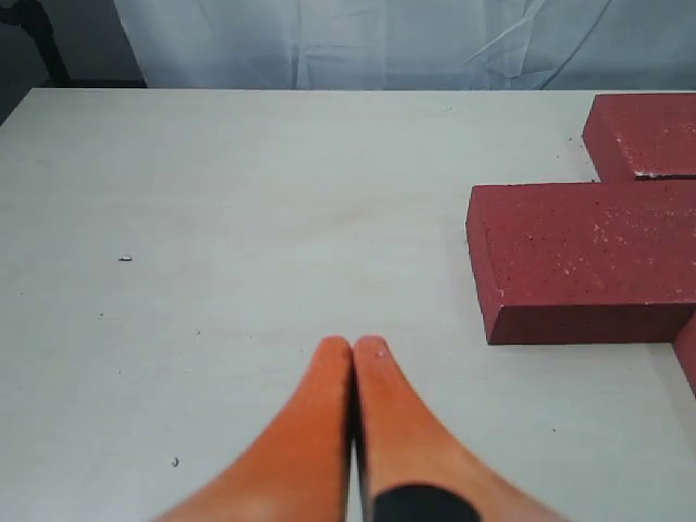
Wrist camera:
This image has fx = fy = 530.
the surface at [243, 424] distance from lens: 35.3 centimetres
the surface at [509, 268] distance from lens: 37.1 centimetres
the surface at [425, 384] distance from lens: 36.8 centimetres
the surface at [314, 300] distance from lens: 41.9 centimetres
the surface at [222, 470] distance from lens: 33.5 centimetres
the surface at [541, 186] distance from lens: 42.5 centimetres
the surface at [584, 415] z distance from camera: 34.9 centimetres
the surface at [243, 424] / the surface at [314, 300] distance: 10.7 centimetres
